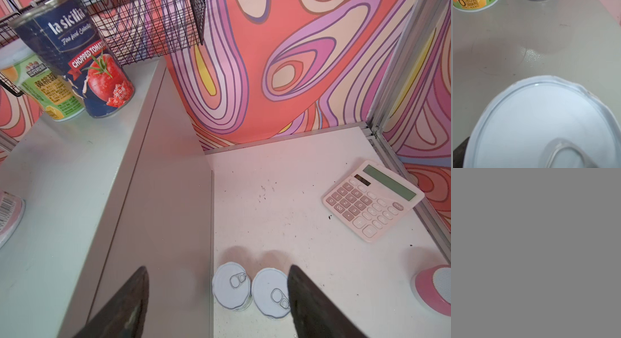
Operator: Check: the pink can at x=543, y=127 nearer than 20 centimeters to camera?
Robot: Yes.
Operator: Which is farther out, the spot at pixel x=455, y=143 or the spot at pixel x=591, y=102?
Robot: The spot at pixel x=455, y=143.
Operator: Now find how far the pink can at x=543, y=127 is from the spot at pixel x=535, y=59. A rough figure will do.
Robot: 8 centimeters.
Operator: What's the depth to the spot at pixel x=602, y=16? A rough figure will do.
Robot: 17 centimeters.
Operator: The spot at pixel x=584, y=83 vs the spot at pixel x=458, y=165, which is nearer the lens?
Robot: The spot at pixel x=458, y=165.
Operator: Estimate how far the spot at pixel x=591, y=102 lies from the spot at pixel x=601, y=153 in the physical scene. A rough figure will do.
Robot: 3 centimeters.
